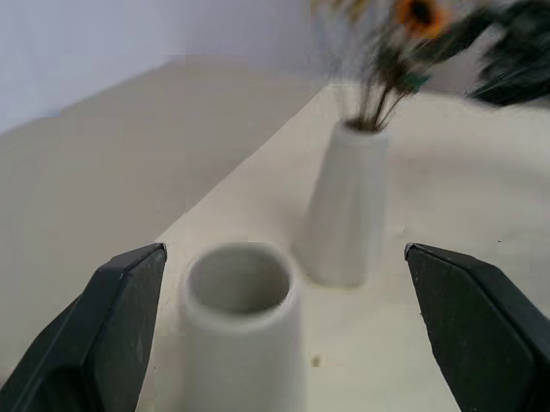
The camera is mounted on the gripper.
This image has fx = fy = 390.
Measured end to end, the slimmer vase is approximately 5.6 inches.
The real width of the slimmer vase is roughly 2.4 inches.
